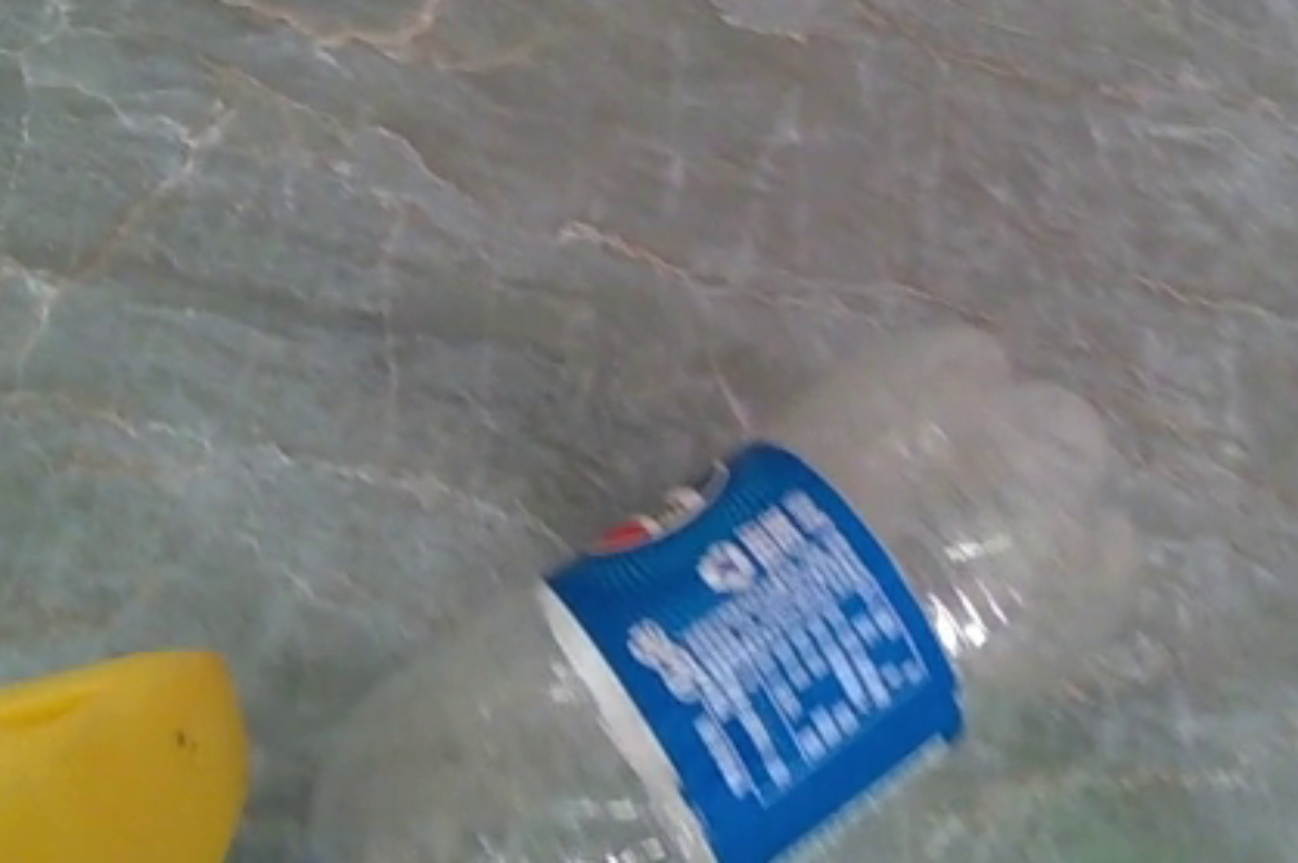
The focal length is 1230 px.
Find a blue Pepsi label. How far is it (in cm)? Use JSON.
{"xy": [768, 641], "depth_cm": 16.8}
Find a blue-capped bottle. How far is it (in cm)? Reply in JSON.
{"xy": [706, 727], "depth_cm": 16.1}
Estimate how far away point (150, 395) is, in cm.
20.4
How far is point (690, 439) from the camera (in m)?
0.23
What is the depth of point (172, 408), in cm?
20.5
